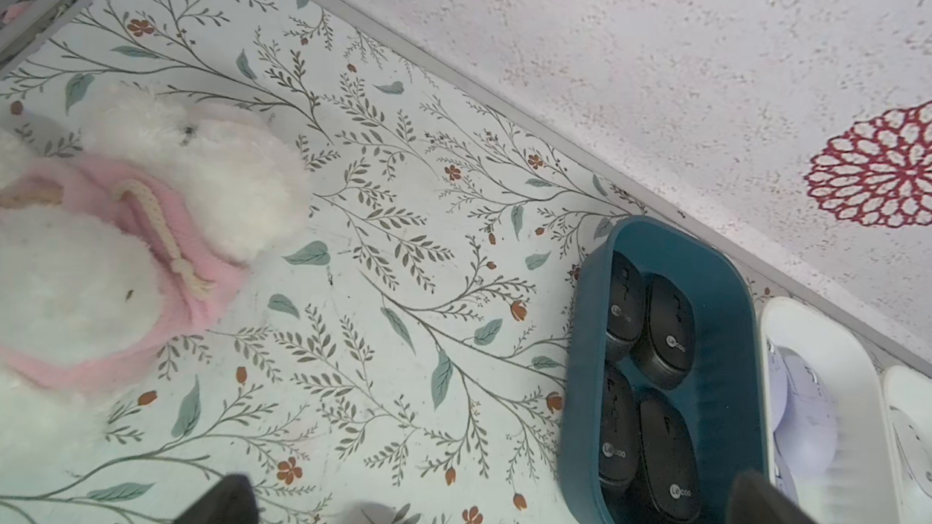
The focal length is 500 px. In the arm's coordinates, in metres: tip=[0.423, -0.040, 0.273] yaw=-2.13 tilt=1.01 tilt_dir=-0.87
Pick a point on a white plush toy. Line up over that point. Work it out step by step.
White plush toy: at (51, 278)
Where the gripper would land: (316, 493)
Gap right in the image ≈ -0.111 m
Gap up in the image ≈ 0.059 m
Image right, in the arm's axes = (cos(yaw), sin(yaw)) = (cos(-2.13), sin(-2.13)) = (-0.531, -0.848)
Image up, in the arm's axes = (-sin(yaw), cos(yaw)) = (0.848, -0.531)
Move = gap right · image right + gap up · image up = -0.111 · (-0.531, -0.848) + 0.059 · (0.848, -0.531) = (0.109, 0.063) m
New position = tip + move = (0.423, -0.040) + (0.109, 0.063) = (0.532, 0.023) m
Distance to move = √(0.109² + 0.063²) = 0.126 m
Lined up already (within 0.02 m)? 0.126 ≥ 0.02, so no
